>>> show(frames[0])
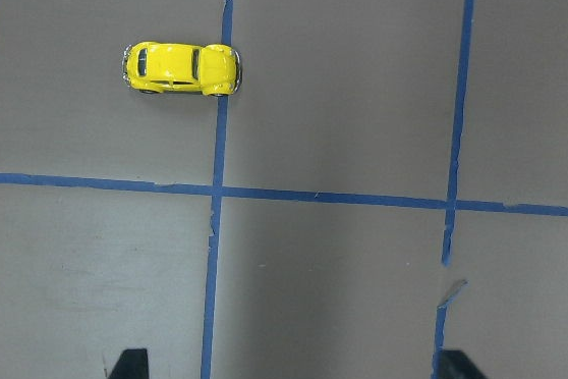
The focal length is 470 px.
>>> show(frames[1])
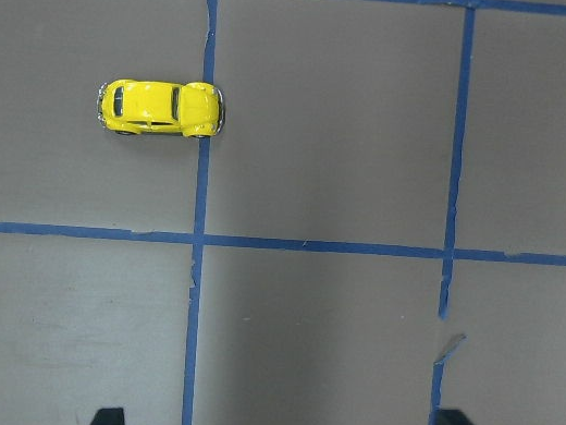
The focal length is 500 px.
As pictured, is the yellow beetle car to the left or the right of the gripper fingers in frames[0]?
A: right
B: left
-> B
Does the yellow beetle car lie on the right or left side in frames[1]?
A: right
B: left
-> B
